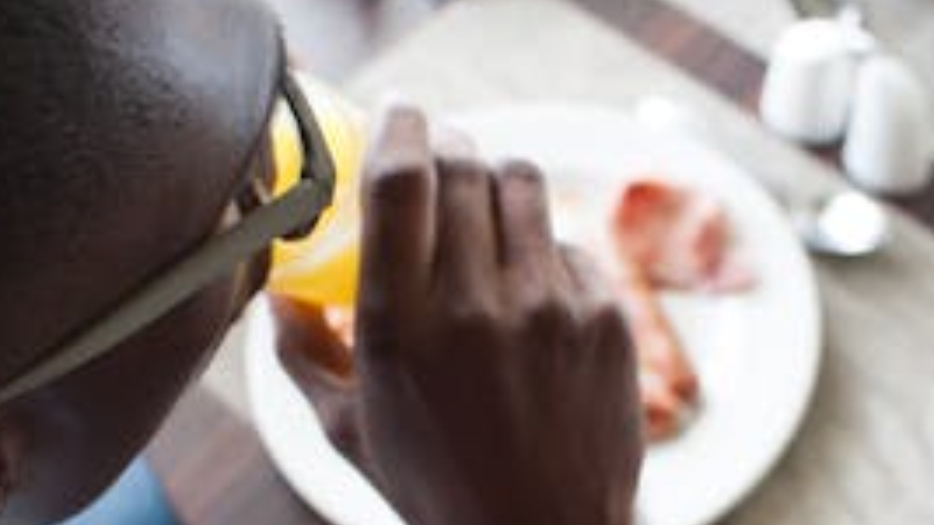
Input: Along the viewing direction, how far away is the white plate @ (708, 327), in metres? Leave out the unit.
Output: 1.156
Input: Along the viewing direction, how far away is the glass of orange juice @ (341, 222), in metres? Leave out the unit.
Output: 0.954
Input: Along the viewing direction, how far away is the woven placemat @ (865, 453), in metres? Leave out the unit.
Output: 1.116
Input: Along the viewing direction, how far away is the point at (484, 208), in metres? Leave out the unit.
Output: 0.933
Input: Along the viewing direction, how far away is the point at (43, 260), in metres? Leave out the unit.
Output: 0.822
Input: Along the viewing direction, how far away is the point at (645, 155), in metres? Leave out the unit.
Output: 1.191
